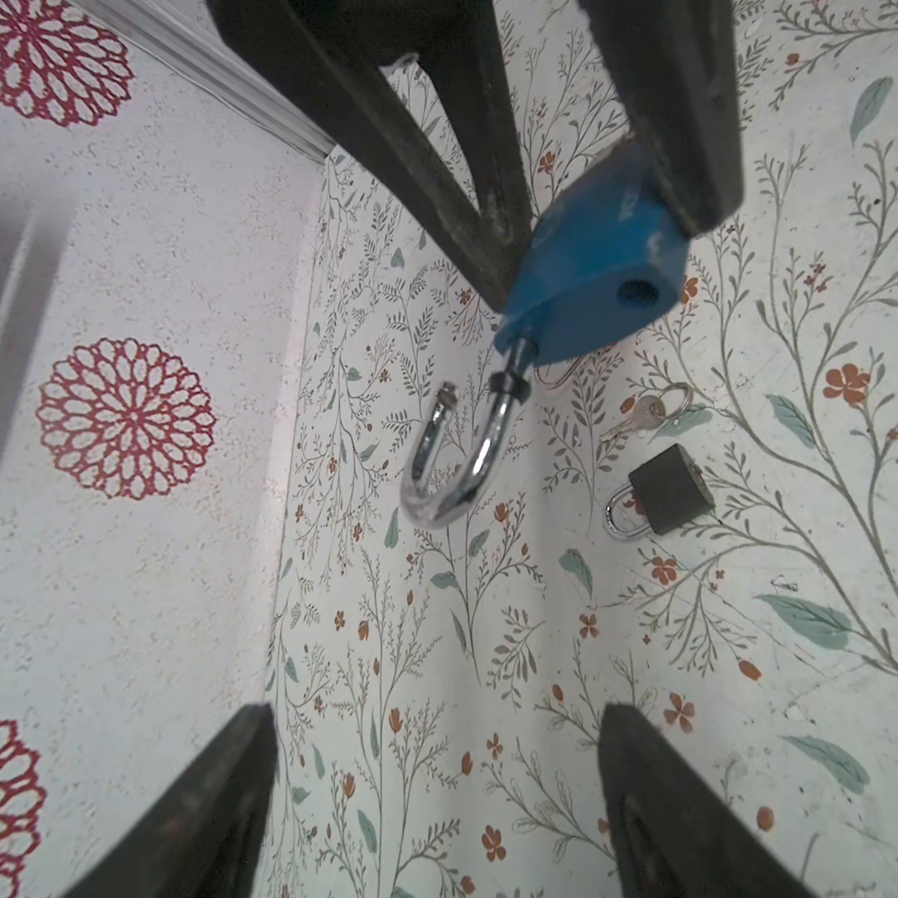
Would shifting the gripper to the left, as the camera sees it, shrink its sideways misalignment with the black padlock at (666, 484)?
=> no
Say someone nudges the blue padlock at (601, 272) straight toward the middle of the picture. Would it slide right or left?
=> left
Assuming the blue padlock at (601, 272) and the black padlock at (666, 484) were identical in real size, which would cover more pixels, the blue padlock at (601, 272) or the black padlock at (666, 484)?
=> the blue padlock
